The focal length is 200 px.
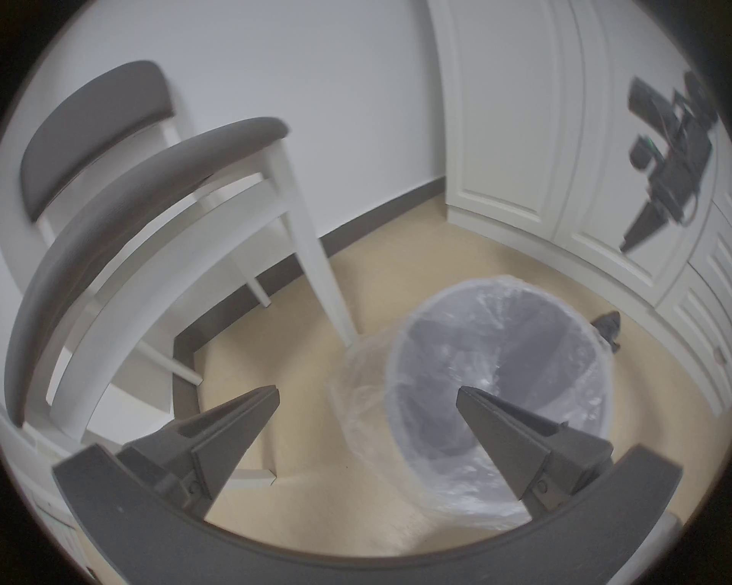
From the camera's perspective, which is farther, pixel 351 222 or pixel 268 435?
pixel 351 222

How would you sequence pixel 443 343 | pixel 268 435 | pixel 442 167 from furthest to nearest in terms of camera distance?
pixel 442 167 → pixel 268 435 → pixel 443 343

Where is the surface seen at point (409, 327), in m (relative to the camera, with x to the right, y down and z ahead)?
(0.044, 0.035, 0.193)

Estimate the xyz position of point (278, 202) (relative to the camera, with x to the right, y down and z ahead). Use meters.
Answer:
(-0.087, -0.090, 0.176)

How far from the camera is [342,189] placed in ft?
2.05

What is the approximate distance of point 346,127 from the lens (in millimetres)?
510

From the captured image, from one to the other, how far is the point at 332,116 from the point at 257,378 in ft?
2.54

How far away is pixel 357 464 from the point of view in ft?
0.94

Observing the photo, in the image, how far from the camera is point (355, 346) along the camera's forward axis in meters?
0.40

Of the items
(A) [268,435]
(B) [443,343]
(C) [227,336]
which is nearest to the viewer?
(B) [443,343]

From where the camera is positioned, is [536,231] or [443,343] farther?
[536,231]

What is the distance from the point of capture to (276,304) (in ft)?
2.00

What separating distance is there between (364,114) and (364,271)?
54.1 cm

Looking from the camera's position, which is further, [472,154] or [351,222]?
[351,222]

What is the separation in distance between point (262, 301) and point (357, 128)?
0.65m

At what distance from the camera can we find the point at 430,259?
620 millimetres

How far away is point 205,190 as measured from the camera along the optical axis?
289 mm

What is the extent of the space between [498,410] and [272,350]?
539 millimetres

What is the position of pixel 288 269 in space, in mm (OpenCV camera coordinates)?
(-262, -80, 640)

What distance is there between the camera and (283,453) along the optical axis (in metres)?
0.31

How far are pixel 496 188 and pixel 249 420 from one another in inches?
28.81

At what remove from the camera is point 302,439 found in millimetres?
330

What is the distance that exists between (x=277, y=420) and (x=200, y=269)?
38.3 centimetres
